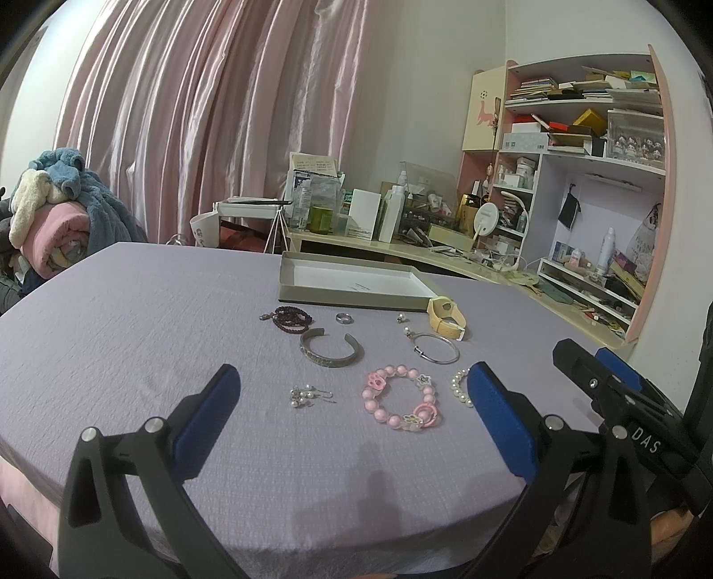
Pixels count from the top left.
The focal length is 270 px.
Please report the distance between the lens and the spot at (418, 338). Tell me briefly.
The spot at (418, 338) is at a depth of 37.0 cm.
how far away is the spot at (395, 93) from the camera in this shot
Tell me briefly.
The spot at (395, 93) has a depth from the camera of 114.2 cm.
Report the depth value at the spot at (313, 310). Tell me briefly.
In this image, the depth of the spot at (313, 310) is roughly 39.4 cm.
